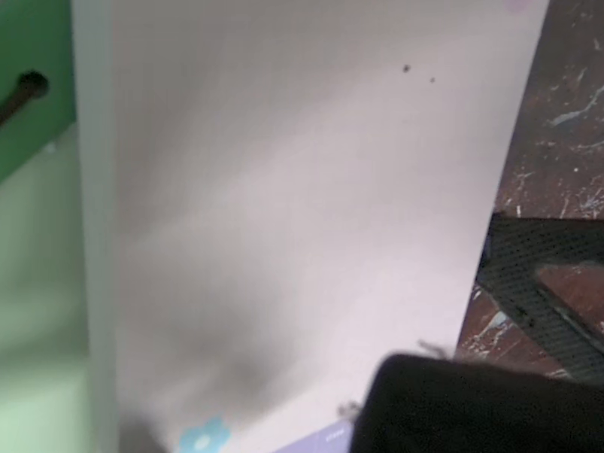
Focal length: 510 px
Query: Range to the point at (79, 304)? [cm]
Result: 9.9 centimeters
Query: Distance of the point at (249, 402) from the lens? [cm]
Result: 10.0 centimeters
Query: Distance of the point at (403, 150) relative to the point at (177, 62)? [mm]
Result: 48 millimeters
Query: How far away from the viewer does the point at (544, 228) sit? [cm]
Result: 12.4 centimeters
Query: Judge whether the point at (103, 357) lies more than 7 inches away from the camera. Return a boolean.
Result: False
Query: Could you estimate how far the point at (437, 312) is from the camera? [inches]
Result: 5.0 inches
